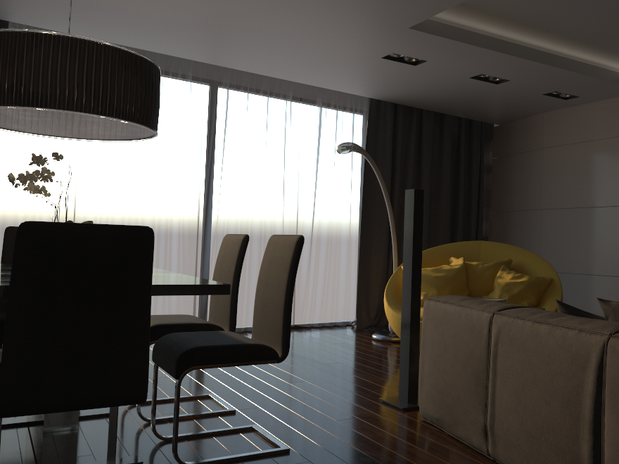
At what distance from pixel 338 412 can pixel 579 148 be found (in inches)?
171

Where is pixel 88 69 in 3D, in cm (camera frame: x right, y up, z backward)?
(-88, 65, -257)

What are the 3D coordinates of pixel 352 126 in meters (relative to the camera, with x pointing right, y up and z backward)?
(0.49, 1.21, -7.00)

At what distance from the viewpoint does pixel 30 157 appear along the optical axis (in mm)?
5379

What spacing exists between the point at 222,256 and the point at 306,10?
1784 mm

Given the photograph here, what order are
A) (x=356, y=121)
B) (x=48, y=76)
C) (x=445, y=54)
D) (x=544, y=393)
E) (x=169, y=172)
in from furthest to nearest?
(x=356, y=121), (x=169, y=172), (x=445, y=54), (x=48, y=76), (x=544, y=393)

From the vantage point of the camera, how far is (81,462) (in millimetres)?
2669

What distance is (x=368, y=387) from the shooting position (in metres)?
4.06

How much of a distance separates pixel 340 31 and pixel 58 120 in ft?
7.88

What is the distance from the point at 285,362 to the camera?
15.9 ft

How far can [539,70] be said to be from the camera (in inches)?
204

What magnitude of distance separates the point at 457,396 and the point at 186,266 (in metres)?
3.73

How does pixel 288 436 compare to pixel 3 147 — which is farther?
pixel 3 147

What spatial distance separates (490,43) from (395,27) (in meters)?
0.88

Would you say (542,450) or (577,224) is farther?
(577,224)

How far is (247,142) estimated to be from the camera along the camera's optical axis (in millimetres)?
6392

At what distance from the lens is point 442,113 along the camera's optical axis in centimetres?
730

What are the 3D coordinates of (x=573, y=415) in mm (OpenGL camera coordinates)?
(921, -642, -2098)

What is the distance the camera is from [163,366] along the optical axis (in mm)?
2748

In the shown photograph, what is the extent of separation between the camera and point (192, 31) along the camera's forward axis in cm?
479

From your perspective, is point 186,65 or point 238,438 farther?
point 186,65

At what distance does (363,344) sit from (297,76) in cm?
260

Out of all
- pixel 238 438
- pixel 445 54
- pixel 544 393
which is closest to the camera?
pixel 544 393
